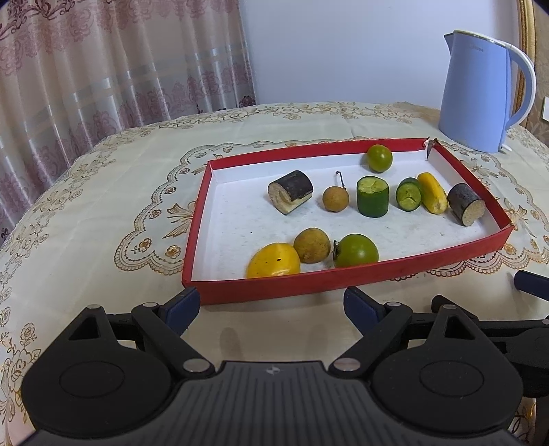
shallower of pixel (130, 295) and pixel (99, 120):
pixel (130, 295)
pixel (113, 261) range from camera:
9.8 in
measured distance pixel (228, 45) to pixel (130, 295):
50.7 in
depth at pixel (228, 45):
40.9 in
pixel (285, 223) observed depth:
10.2 in
